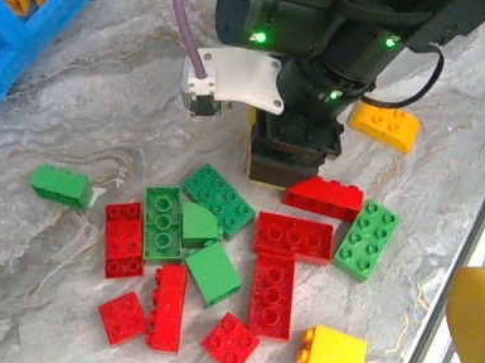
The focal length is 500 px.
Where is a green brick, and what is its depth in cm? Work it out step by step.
Location: (357, 256)
Edges: (347, 273), (385, 209)
Size in the image = sqrt((385 - 347)^2 + (273 - 209)^2) = 74 px
Physical size: about 6.5 cm
Distance = focal length * physical size / size in the image = 500 * 6.5 / 74 = 43.9 cm
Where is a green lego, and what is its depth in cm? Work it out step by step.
Location: (68, 188)
Edges: (33, 177), (91, 195)
Size in the image = sqrt((91 - 33)^2 + (195 - 177)^2) = 61 px
Physical size: about 5.3 cm
Distance = focal length * physical size / size in the image = 500 * 5.3 / 61 = 43.4 cm
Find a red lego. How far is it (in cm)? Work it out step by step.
Location: (231, 344)
Edges: (214, 328), (246, 359)
Size in the image = sqrt((246 - 214)^2 + (359 - 328)^2) = 45 px
Physical size: about 3.1 cm
Distance = focal length * physical size / size in the image = 500 * 3.1 / 45 = 34.4 cm
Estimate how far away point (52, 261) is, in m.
0.427
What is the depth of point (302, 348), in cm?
39.0
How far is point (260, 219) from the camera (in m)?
0.420
